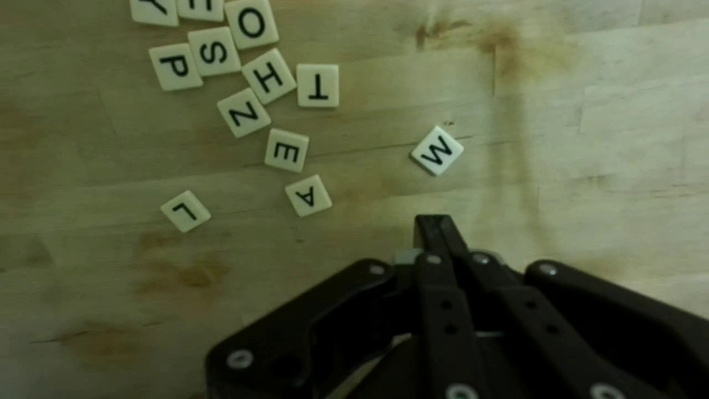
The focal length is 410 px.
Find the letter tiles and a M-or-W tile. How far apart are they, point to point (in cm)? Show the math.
Letter tiles: at (214, 51), depth ≈ 17.6 cm
M-or-W tile: at (437, 151), depth ≈ 19.8 cm
Difference in the image plane ≈ 10.9 cm
Depth difference = 19.8 - 17.6 = 2.2 cm
Total distance = √(difference in the image plane² + depth difference²) = √(10.9² + 2.2²) = 11.1 cm
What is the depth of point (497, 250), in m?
0.228
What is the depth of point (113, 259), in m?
0.231
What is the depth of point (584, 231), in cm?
22.2
